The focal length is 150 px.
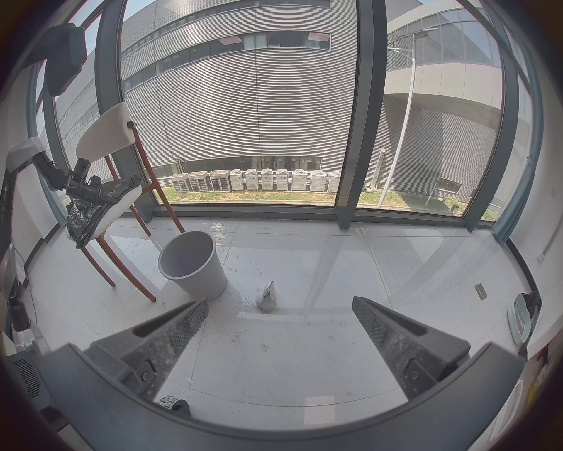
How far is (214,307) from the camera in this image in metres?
0.568

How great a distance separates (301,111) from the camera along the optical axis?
664mm

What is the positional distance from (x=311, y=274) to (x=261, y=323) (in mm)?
312

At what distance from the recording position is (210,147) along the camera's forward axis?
0.803m

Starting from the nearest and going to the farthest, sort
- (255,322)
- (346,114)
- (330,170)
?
(255,322), (346,114), (330,170)

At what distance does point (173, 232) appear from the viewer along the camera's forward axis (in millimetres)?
908

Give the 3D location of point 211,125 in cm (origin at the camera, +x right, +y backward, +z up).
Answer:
(-39.2, -71.9, 56.7)

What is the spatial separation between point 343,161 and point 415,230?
0.761m

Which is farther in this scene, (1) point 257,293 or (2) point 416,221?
(2) point 416,221

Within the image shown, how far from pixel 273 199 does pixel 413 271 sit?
0.965m

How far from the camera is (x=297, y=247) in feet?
2.698

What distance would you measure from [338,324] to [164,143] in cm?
137.2

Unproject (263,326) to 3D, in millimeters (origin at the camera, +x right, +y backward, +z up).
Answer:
(-65, -520, -381)

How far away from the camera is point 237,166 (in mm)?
876

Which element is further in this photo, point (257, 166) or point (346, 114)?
point (257, 166)

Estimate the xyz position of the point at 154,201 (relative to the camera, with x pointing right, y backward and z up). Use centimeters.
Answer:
(-104.5, -103.1, 20.3)

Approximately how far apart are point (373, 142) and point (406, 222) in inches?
28.96

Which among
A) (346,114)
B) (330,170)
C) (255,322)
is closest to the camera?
(255,322)

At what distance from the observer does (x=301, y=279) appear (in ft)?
2.214

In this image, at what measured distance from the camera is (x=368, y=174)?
0.849 m

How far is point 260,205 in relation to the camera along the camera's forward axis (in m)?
1.035

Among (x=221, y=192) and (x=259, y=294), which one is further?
(x=221, y=192)

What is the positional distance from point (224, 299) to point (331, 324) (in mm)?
452
